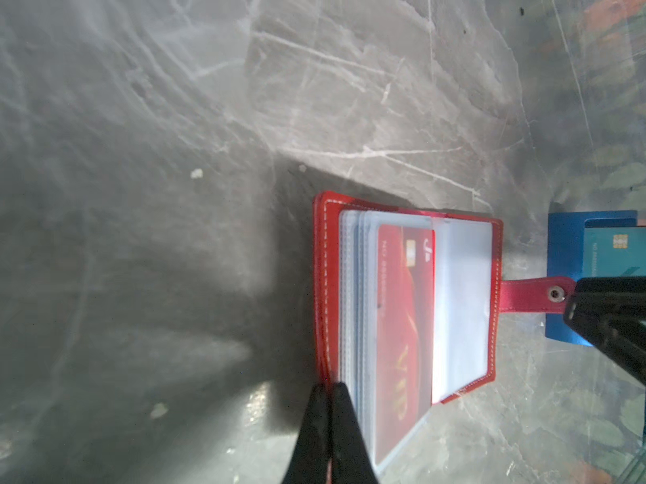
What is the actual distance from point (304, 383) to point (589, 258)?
0.265 meters

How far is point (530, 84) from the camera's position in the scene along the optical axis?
0.206 metres

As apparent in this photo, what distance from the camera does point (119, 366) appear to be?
0.082 meters

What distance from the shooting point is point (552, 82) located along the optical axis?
0.742 ft

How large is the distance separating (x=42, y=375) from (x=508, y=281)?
0.745 ft

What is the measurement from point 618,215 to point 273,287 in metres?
0.282

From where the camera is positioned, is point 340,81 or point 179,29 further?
point 340,81

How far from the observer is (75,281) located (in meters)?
0.077

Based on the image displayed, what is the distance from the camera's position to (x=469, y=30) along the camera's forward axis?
0.164 meters

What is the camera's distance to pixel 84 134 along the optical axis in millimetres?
77

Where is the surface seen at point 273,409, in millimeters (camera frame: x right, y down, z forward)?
(-19, 61, 106)

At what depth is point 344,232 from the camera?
0.094m

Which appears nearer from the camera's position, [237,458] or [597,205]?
[237,458]

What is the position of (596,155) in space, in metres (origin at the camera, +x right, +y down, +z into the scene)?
(0.307, -0.091, 0.289)

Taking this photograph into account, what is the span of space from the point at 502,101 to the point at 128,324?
0.787ft

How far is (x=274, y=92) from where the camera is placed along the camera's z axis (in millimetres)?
103
